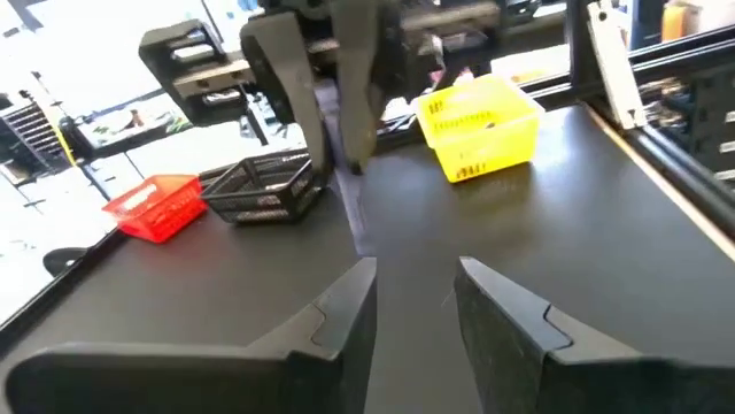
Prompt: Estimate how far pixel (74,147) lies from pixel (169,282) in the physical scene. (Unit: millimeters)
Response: 2152 mm.

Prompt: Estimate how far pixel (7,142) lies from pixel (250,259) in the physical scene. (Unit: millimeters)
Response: 2470 mm.

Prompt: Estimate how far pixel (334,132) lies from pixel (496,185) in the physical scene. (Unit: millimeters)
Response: 277 mm.

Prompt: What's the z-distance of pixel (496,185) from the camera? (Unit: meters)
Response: 0.384 m.

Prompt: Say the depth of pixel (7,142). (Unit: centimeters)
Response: 201.0 cm.

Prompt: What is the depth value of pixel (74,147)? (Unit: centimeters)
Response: 202.4 cm.

